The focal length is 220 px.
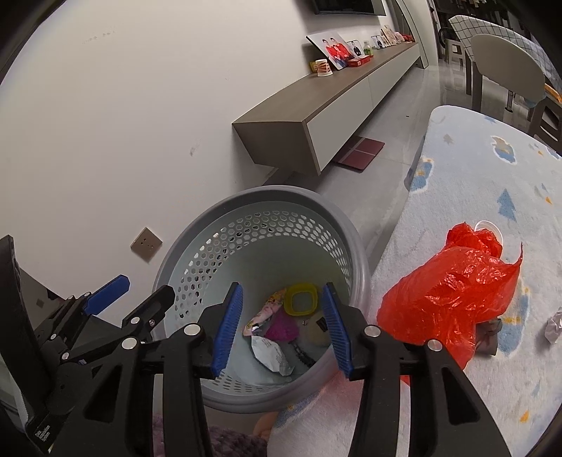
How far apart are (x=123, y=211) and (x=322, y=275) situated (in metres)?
0.59

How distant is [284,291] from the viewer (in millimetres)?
444

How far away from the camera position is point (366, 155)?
910 millimetres

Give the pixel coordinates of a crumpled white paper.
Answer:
(555, 329)

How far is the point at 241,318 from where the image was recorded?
40.3 cm

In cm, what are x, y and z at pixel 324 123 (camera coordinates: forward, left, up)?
(59.1, -13.1, 35.9)

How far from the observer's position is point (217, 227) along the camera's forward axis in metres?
0.31

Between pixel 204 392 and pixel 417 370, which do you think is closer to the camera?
pixel 417 370

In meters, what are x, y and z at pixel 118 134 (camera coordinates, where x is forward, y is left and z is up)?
(0.424, 0.466, 0.301)

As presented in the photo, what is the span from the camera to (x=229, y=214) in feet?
0.99

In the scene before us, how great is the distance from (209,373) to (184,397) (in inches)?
0.70

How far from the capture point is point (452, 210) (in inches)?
7.40

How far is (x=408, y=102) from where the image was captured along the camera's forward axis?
1.16m

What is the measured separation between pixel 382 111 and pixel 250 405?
155.2 cm

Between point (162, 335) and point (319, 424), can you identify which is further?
point (162, 335)

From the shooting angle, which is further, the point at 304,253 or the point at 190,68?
the point at 190,68

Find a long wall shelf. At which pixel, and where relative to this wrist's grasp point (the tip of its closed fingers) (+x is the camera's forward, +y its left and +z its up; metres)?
(316, 113), offset (0.416, -0.098, 0.406)

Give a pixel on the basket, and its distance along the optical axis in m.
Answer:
(260, 197), 0.282 m

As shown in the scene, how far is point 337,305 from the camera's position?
3.87 inches

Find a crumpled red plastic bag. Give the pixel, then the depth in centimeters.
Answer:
(446, 299), 7.4 centimeters

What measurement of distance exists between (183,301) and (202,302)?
40 mm

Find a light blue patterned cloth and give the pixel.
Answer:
(485,169)
